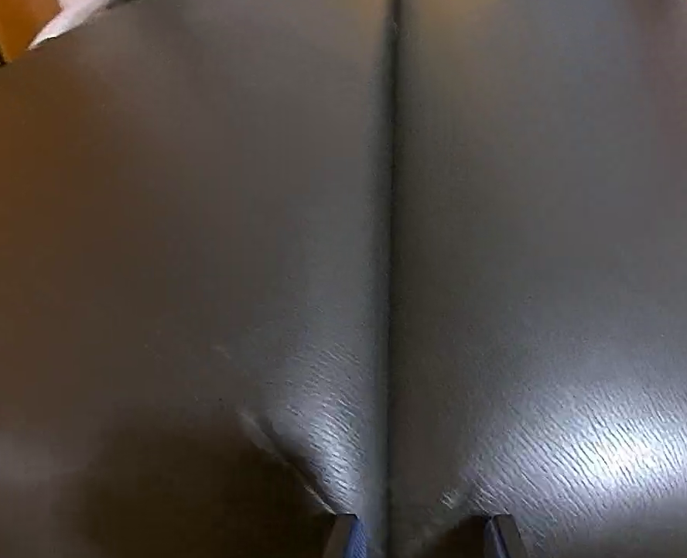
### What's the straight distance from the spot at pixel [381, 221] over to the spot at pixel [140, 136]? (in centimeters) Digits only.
13.1

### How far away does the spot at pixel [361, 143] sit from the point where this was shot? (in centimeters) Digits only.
19.3

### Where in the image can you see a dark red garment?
no dark red garment in view

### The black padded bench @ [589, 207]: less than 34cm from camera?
yes

